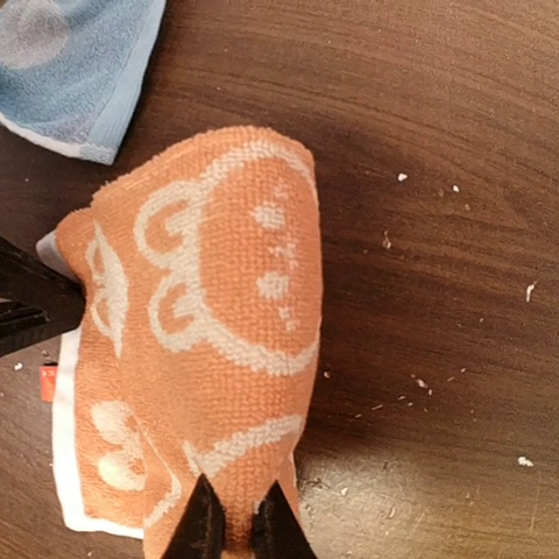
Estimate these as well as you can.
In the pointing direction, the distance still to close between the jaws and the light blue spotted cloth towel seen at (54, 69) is 128 millimeters.
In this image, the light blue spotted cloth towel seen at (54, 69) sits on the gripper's left.
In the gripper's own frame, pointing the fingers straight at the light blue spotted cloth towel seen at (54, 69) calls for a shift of 90 millimeters left and 116 millimeters up.
